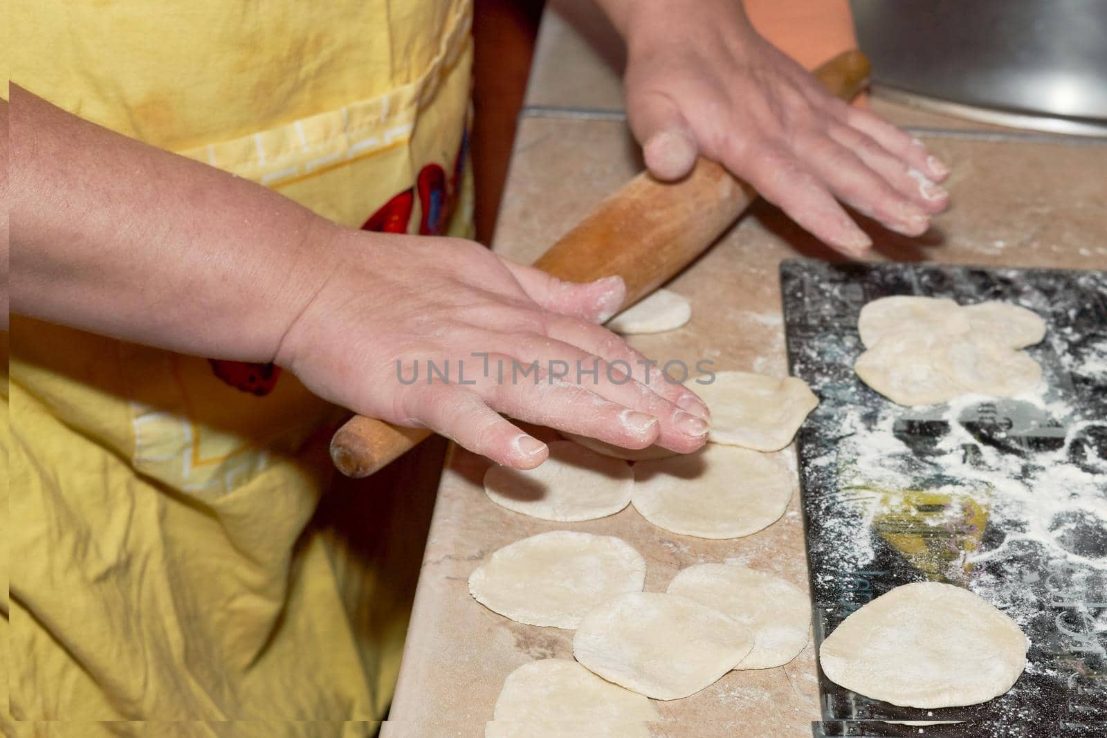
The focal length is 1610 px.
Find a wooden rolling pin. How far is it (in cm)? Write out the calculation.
Pixel: (623, 250)
Edges: (335, 463), (867, 64)
Apparent size = √((867 - 335)² + (463 - 64)²) = 665 px
True size ≈ 39.0 cm
Distance = focal length · true size / apparent size = 1610 · 39.0 / 665 = 94.4 cm
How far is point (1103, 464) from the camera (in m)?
0.835
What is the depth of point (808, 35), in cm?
122.8
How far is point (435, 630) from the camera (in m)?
0.748
